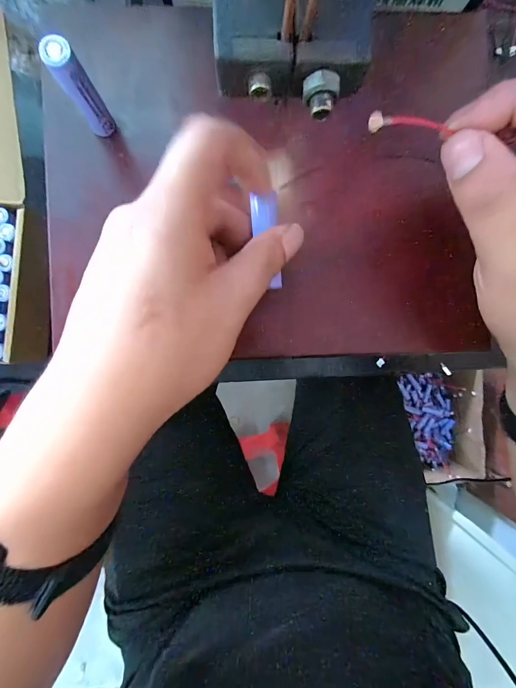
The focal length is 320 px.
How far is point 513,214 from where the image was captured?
0.122m

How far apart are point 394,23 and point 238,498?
0.516 meters

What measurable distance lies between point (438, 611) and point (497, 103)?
19.30 inches

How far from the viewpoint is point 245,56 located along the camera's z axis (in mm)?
115

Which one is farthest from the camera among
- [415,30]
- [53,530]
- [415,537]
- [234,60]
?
[415,537]

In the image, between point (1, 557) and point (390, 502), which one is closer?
point (1, 557)

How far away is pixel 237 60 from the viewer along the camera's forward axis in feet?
0.376

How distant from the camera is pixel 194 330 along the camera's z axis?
5.00 inches

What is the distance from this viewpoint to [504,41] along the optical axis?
1.071 feet

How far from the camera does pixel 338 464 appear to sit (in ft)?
1.547

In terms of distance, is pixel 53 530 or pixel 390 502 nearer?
pixel 53 530

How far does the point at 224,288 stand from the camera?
137mm

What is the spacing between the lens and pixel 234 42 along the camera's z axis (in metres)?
0.113

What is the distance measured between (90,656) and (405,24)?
153.1 centimetres

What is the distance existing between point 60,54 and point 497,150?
0.623 ft

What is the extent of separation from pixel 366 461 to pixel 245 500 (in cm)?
18.1

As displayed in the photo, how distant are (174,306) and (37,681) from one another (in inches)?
9.34

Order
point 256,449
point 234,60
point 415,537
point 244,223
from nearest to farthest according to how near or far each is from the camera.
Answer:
point 234,60 → point 244,223 → point 415,537 → point 256,449

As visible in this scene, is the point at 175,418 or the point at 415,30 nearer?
the point at 415,30

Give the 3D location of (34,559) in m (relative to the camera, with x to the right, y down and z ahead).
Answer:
(-0.096, 0.092, 0.137)

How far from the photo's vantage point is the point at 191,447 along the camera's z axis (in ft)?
1.485

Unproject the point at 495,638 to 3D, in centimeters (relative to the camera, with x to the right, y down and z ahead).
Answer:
(44.6, 55.4, 60.3)

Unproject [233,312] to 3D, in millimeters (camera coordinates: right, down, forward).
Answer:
(-11, -14, 141)
